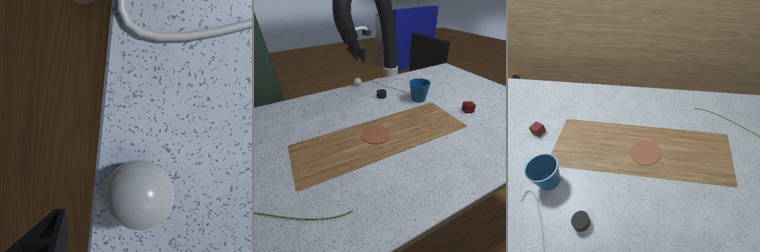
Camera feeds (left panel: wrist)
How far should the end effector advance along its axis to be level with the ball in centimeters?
roughly 6.7 centimeters
